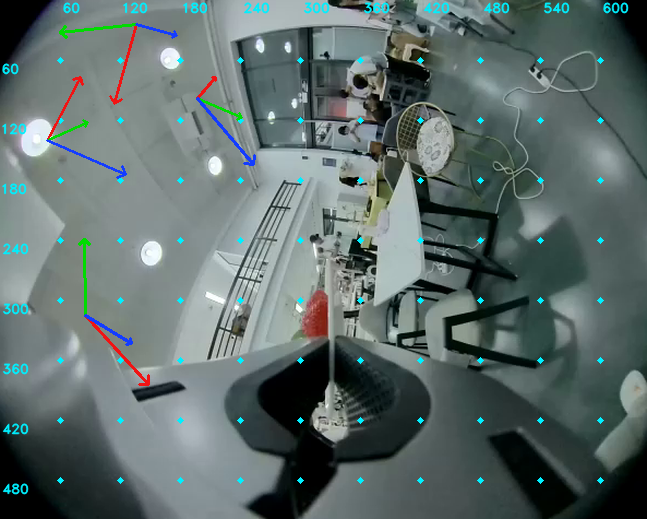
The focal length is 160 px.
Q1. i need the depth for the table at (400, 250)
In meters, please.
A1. 0.83 m.

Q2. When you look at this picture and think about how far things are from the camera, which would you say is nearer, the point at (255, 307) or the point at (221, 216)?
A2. The point at (255, 307).

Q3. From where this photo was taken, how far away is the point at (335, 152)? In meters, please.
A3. 4.97 m.

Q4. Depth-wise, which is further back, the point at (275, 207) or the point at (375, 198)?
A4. The point at (275, 207).

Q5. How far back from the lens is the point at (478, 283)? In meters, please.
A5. 0.99 m.

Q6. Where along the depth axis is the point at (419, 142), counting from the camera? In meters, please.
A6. 1.07 m.

